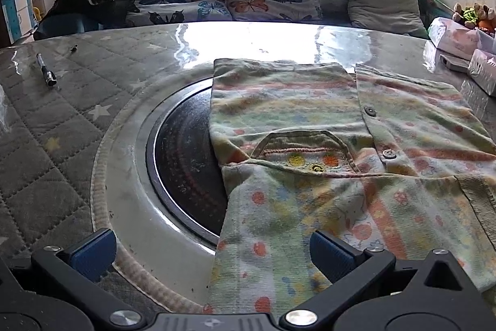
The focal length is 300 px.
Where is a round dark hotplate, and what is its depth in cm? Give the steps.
Pixel: (185, 176)
Opposite edges: (148, 171), (216, 161)
Size in pixels = √((216 - 148)² + (171 - 161)²) = 69 px
Real size ≈ 5.3 cm
Depth = focal length × real size / size in pixels = 300 × 5.3 / 69 = 23.0 cm
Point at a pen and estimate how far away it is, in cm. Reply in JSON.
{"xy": [50, 78], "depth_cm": 33.1}
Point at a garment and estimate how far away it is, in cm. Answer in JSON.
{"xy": [372, 157], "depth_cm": 22.3}
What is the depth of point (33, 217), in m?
0.187
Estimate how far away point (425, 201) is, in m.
0.169
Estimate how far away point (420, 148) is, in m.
0.236
